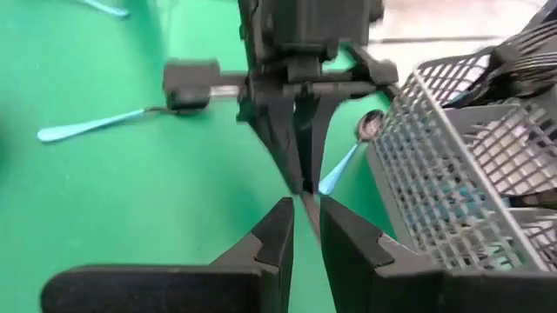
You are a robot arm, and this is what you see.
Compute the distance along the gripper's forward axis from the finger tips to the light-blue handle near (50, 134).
20.5 cm
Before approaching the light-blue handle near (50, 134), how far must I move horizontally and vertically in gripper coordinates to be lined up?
26.7 cm to the left / 2.9 cm down
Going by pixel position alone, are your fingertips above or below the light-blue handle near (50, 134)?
below
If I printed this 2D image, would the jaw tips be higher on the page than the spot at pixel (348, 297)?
yes
